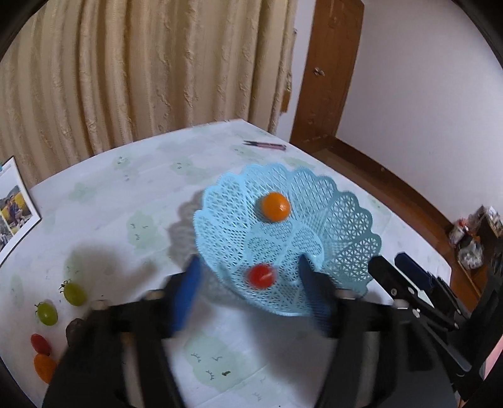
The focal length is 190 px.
Query: Looking at the picture, what's the actual width of the orange fruit at <275, 206>?
A. 8.0 cm
B. 0.9 cm
C. 1.9 cm
D. 3.9 cm
Result: D
Query: Give me the depth of the blue basket at <346, 226>.
A. 111.2 cm
B. 23.8 cm
C. 51.5 cm
Result: B
